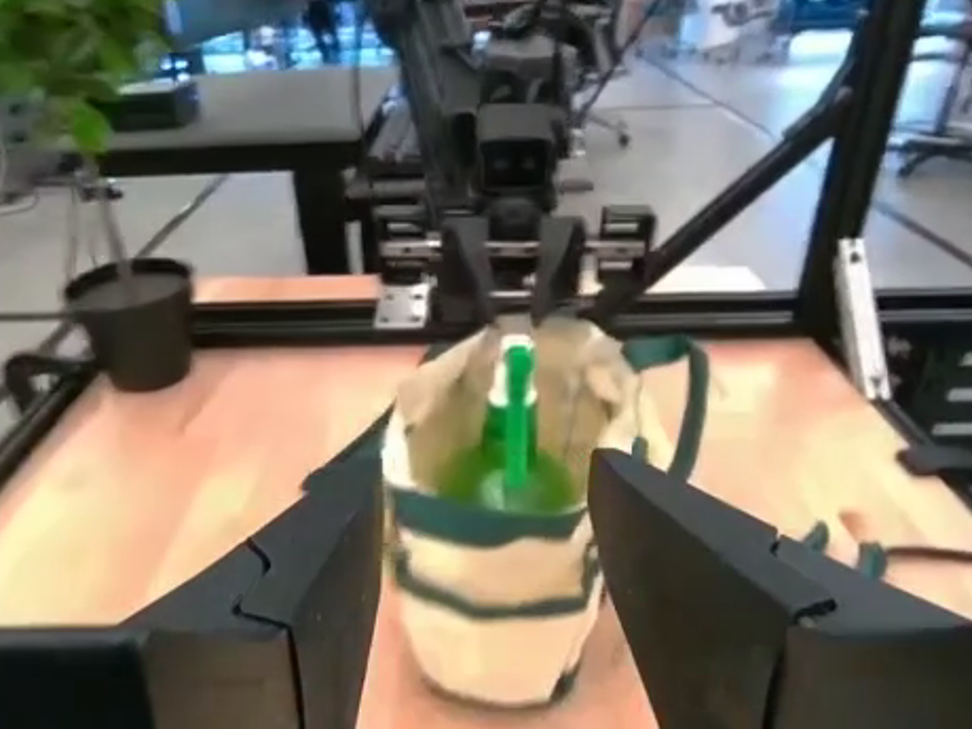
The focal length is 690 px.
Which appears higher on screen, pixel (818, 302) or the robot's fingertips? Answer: pixel (818, 302)
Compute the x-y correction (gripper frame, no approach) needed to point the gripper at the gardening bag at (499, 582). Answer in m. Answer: 0.026 m right; 0.145 m down
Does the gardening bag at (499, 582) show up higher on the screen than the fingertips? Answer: no
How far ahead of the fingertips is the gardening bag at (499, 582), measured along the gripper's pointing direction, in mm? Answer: approximately 158 mm
